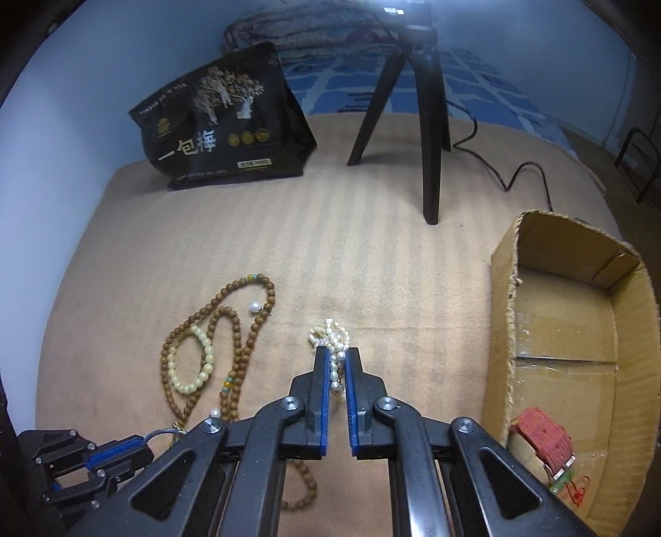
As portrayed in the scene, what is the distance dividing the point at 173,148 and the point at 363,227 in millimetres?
283

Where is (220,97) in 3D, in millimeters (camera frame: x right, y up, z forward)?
(-122, 207, 200)

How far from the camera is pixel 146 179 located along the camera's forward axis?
357 mm

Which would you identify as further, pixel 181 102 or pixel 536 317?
pixel 181 102

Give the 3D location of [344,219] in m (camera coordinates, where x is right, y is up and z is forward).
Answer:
(0.012, 0.063, 0.229)

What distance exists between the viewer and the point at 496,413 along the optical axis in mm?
101

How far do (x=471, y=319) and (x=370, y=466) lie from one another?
0.126 metres

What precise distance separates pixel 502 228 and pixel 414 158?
13.0cm

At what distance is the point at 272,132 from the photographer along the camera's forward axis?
0.229 metres

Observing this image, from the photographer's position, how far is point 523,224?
0.135m

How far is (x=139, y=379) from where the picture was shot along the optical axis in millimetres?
185

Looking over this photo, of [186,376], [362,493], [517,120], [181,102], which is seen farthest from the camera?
[517,120]

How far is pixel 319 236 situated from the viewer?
22.4 centimetres

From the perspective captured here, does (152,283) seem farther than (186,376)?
Yes

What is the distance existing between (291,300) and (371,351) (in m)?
0.074

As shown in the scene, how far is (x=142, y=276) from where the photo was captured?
24.4cm

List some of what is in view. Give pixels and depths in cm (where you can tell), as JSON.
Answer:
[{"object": "pearl strand", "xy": [332, 342]}, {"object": "box", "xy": [502, 331], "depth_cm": 11.7}, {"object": "red woven strap", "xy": [545, 440]}]

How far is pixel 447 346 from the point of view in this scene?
16.2 cm
